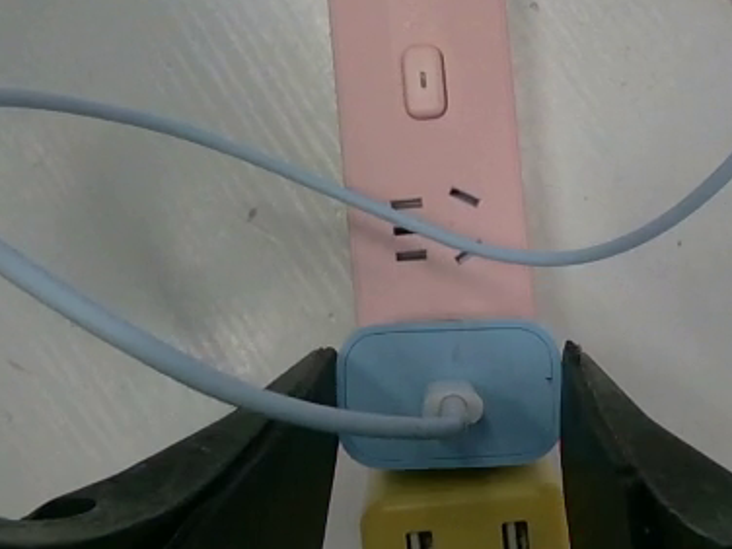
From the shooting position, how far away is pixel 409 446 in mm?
141

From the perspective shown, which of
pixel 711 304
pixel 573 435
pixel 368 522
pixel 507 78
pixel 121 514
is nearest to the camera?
pixel 121 514

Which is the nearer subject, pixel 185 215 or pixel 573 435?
pixel 573 435

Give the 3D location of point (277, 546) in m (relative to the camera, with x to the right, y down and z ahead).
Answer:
(-0.011, 0.036, 0.103)

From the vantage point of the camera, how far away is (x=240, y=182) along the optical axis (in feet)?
0.72

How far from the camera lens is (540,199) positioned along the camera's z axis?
211mm

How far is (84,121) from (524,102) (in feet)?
0.40

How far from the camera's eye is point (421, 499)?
5.61 inches

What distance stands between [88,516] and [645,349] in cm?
16.7

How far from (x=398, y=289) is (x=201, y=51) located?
0.298ft

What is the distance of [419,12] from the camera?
18.8cm

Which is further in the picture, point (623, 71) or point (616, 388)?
point (623, 71)

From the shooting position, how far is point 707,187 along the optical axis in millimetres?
206

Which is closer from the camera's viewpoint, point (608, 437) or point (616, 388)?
point (608, 437)

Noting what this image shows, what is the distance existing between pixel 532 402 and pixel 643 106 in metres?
0.11

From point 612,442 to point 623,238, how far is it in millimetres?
126

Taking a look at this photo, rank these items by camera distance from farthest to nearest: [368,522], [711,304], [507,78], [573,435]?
[711,304], [507,78], [368,522], [573,435]

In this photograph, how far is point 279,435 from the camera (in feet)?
0.35

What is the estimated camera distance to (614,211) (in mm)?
209

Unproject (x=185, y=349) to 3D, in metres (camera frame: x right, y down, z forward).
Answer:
(-0.049, 0.021, 0.221)

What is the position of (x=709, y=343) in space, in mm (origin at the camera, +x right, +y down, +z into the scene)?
(97, 20, 206)

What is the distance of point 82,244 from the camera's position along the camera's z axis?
22.4cm
